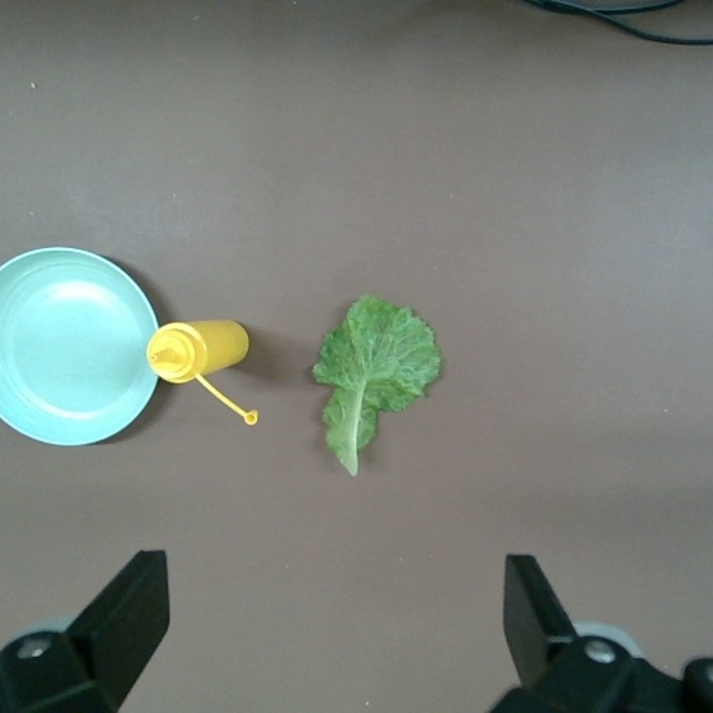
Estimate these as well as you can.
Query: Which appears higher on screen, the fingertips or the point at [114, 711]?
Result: the fingertips
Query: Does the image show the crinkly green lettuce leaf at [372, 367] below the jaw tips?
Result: no
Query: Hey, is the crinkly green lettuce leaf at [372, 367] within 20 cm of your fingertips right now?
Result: no
